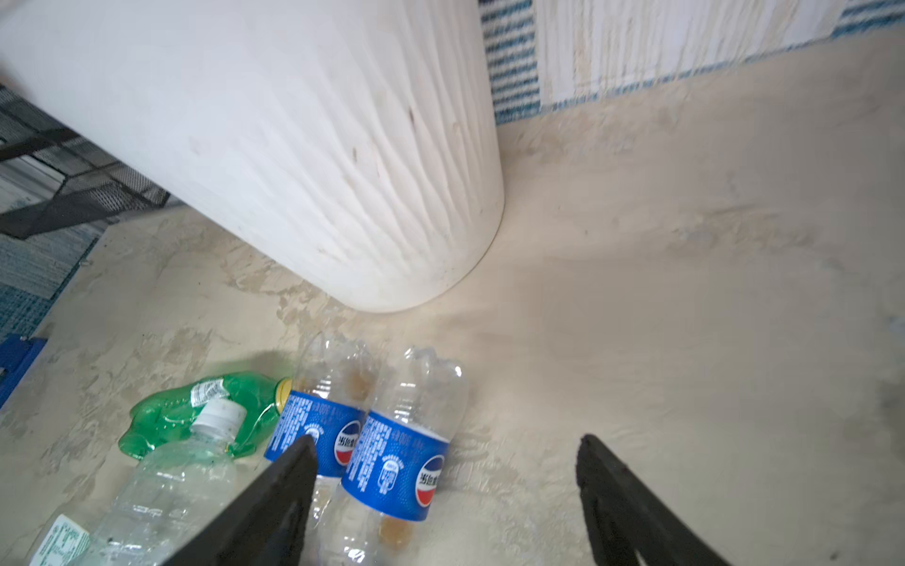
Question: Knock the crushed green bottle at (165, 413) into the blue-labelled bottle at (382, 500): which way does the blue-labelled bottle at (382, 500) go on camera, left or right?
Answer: right

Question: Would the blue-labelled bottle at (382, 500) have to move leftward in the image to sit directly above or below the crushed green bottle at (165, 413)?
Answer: yes

